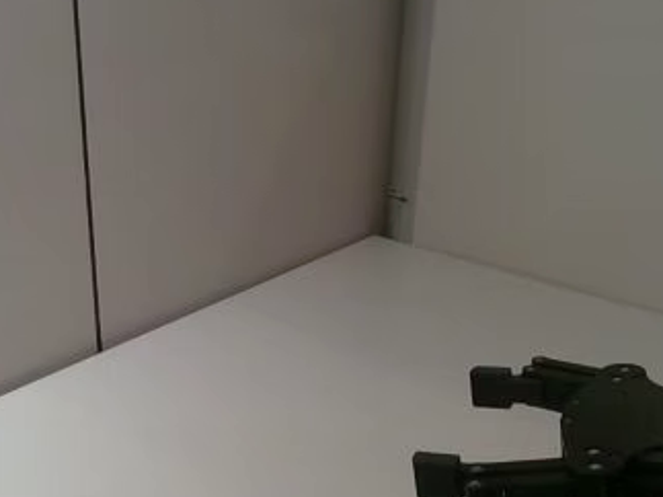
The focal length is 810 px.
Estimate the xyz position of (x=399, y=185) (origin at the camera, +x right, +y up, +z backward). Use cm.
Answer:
(7.7, 7.0, -94.6)

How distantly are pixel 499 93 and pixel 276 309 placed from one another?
12.80 inches

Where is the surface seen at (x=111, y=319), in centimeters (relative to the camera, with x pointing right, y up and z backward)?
(-17.9, -5.8, -65.2)

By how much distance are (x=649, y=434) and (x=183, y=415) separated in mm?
360

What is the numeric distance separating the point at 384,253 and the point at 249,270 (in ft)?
0.623

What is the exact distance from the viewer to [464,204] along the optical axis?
901 mm

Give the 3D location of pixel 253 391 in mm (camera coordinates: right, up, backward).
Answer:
(-60, -109, -607)

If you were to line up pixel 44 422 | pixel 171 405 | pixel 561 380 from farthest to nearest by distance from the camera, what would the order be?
pixel 171 405, pixel 44 422, pixel 561 380

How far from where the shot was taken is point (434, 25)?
88.0 centimetres

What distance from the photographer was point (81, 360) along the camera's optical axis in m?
0.631

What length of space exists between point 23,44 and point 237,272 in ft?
1.025

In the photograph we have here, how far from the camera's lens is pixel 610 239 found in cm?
81.4

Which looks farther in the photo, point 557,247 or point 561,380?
point 557,247

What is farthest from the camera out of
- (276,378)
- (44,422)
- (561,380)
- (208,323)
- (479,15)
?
(479,15)

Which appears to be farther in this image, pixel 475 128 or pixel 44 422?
pixel 475 128

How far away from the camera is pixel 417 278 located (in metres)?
0.859

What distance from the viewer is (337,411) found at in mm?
592

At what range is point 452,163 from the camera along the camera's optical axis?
2.954 feet

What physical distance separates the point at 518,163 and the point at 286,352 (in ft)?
1.116

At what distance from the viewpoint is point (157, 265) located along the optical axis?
683 millimetres

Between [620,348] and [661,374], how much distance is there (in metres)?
0.051

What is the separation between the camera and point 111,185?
2.042 feet
